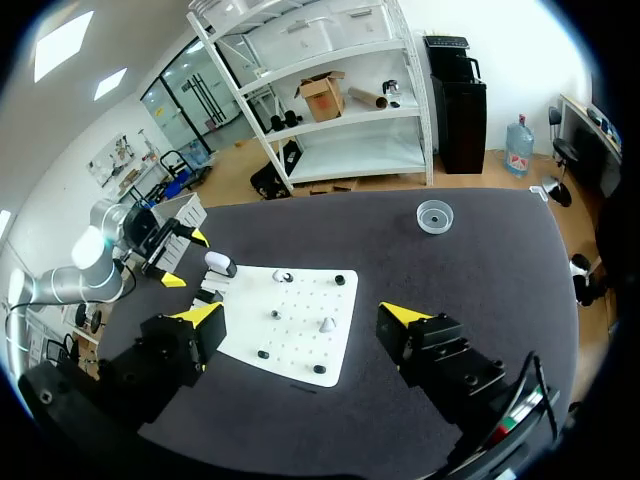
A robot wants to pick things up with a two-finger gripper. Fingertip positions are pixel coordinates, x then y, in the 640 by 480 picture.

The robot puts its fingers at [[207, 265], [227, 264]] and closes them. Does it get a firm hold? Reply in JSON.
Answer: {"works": false, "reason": "finger_hits_object"}

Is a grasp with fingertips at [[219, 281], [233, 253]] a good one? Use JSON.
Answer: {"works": true}

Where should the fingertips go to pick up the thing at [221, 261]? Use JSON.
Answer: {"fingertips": [[218, 278], [229, 256]]}

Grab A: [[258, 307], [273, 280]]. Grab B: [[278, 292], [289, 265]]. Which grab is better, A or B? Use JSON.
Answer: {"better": "B", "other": "finger_hits_object"}

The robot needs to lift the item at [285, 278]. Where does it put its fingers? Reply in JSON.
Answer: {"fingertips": [[280, 288], [287, 268]]}

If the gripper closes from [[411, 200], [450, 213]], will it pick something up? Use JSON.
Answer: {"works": false, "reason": "finger_hits_object"}

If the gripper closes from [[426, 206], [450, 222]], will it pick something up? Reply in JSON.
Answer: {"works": false, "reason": "too_narrow"}

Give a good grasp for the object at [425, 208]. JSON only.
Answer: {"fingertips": [[411, 212], [458, 220]]}

